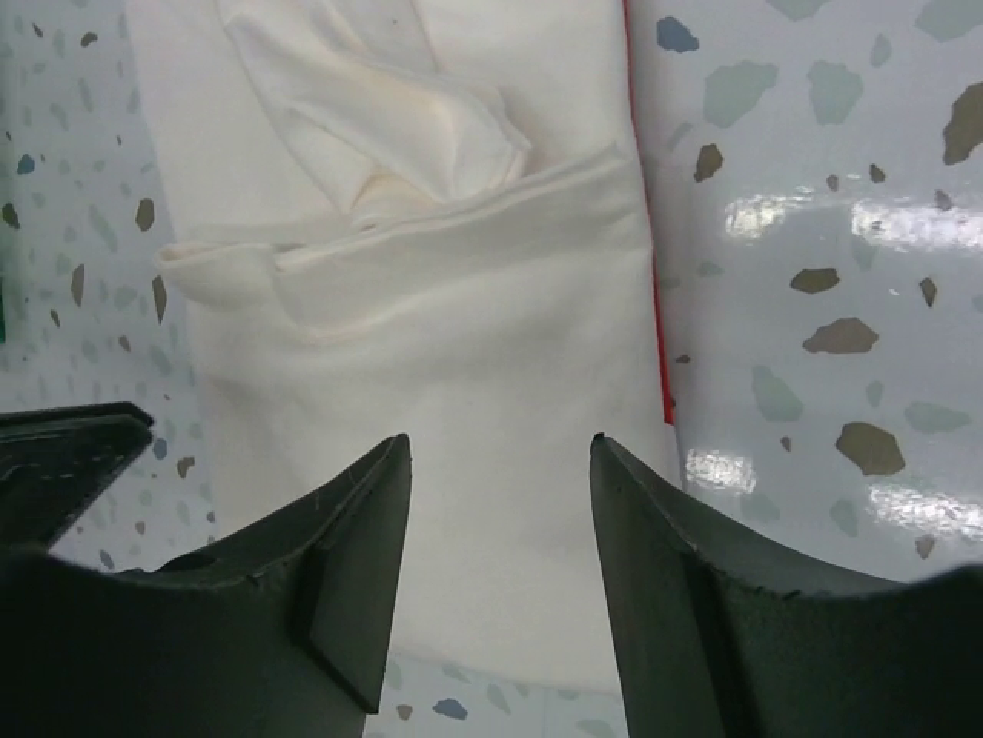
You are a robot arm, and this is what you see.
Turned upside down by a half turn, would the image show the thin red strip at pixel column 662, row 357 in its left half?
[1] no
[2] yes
[2]
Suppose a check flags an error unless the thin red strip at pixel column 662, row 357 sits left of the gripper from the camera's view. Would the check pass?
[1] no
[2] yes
[1]
